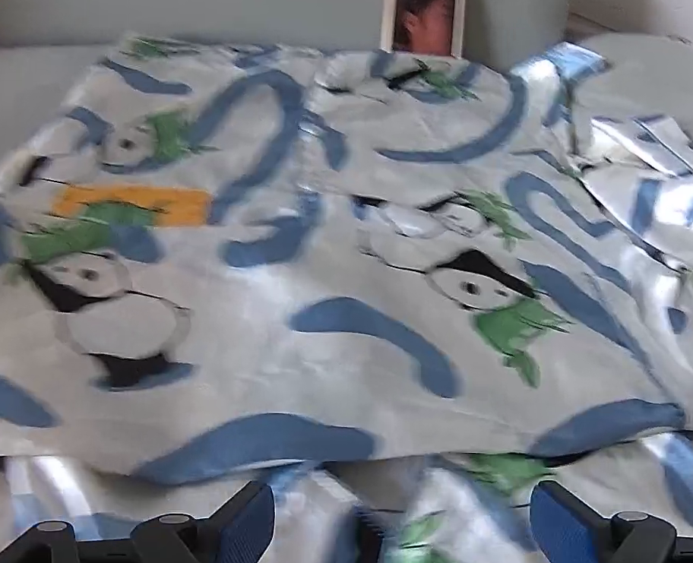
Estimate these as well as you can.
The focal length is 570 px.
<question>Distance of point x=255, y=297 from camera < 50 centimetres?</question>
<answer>Yes.</answer>
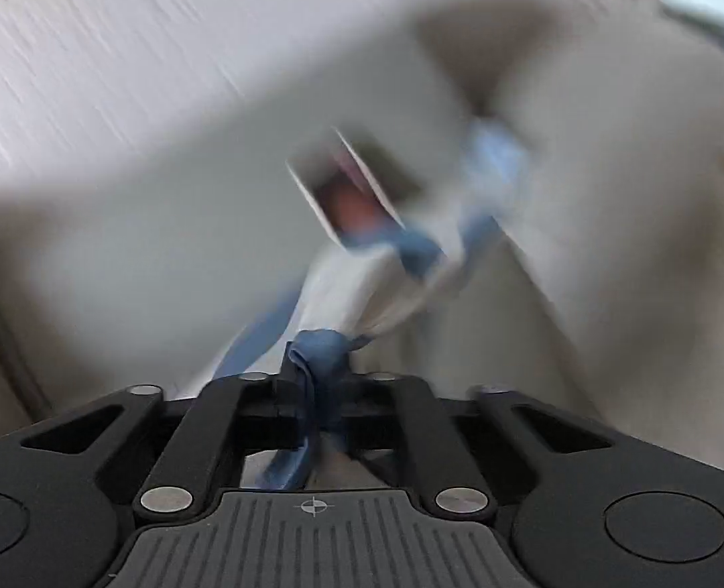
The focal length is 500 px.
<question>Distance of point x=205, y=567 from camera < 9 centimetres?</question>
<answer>Yes.</answer>
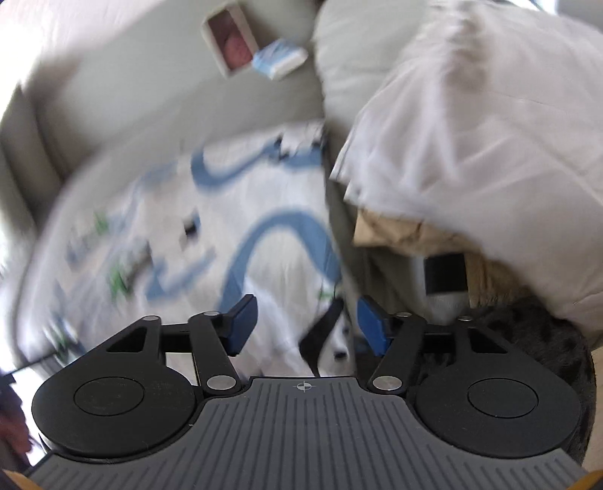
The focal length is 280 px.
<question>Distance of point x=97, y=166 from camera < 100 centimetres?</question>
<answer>Yes.</answer>
